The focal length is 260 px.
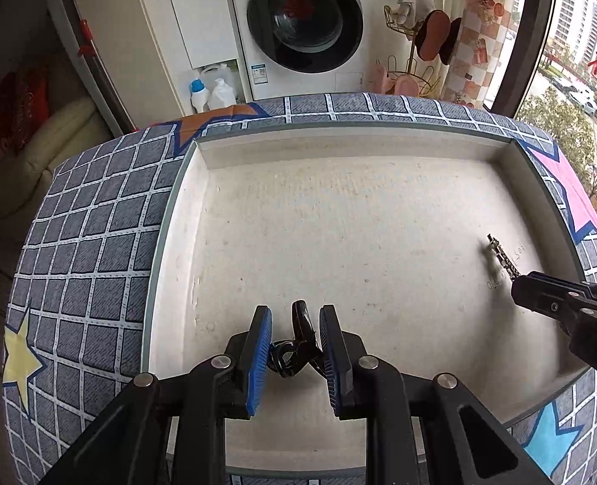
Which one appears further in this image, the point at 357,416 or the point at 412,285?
the point at 412,285

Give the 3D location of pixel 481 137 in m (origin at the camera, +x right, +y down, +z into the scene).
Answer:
(0.162, -0.094, 0.173)

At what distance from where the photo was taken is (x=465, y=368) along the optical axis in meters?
0.115

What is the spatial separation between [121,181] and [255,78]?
1120mm

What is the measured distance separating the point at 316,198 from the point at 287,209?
0.071 ft

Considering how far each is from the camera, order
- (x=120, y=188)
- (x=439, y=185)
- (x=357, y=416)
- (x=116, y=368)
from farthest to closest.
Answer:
(x=120, y=188) > (x=439, y=185) > (x=116, y=368) > (x=357, y=416)

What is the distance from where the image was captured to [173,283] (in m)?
0.140

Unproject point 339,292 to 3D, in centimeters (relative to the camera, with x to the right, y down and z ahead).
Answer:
(2.4, 2.9, 14.6)

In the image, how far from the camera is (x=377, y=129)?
177 millimetres

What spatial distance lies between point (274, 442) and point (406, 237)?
148mm

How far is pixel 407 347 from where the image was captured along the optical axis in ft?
0.414

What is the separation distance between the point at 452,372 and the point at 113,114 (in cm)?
125.5

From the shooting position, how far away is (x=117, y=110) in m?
0.752

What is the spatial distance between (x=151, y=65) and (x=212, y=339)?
99.4cm

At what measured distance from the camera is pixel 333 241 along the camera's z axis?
16.3 cm

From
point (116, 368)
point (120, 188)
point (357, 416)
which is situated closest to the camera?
point (357, 416)

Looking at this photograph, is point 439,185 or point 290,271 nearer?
point 290,271

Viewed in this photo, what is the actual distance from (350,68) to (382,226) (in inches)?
47.93

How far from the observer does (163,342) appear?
0.391 feet

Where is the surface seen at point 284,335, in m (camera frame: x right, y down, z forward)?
(-0.008, 0.051, 0.136)

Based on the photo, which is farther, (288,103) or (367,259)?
(288,103)

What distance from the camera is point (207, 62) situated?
962mm

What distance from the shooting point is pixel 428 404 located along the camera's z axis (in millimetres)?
60
